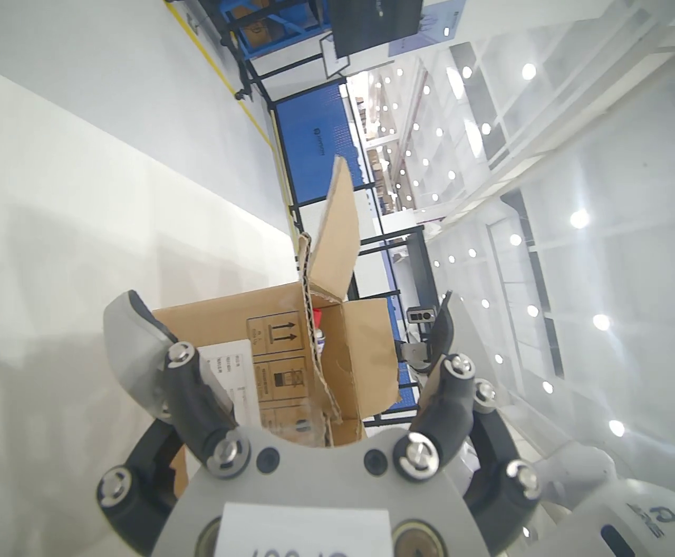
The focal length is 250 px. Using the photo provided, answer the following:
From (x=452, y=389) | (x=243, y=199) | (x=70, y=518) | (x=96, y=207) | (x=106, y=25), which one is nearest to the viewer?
(x=452, y=389)

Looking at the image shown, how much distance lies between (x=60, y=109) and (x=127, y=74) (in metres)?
1.354

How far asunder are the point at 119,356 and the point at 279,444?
0.061 m

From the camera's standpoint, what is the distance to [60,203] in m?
0.171

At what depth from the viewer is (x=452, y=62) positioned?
12.949 ft

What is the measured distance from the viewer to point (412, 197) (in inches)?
261.02

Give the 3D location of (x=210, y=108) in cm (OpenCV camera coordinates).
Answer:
(-80.6, -125.2, 175.3)

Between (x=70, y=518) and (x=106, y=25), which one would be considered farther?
(x=106, y=25)

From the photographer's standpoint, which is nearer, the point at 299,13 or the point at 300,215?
the point at 299,13

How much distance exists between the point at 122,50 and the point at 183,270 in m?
1.453

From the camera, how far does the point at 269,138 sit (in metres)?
3.048

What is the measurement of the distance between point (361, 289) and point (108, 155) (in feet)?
9.992

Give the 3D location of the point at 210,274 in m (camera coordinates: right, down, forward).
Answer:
(-0.160, -0.012, 0.359)

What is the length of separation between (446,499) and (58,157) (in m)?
0.292

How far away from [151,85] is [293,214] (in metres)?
2.135

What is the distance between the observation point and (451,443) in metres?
0.060

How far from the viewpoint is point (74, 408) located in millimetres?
153

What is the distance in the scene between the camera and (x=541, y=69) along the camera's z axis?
326.4cm

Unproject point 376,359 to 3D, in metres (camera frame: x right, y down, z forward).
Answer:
(0.111, 0.160, 0.522)

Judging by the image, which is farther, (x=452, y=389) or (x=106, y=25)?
(x=106, y=25)

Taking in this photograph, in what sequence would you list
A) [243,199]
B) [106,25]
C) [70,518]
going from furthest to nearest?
[243,199], [106,25], [70,518]

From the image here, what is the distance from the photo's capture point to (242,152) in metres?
2.185

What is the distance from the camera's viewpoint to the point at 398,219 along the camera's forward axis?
643.4cm
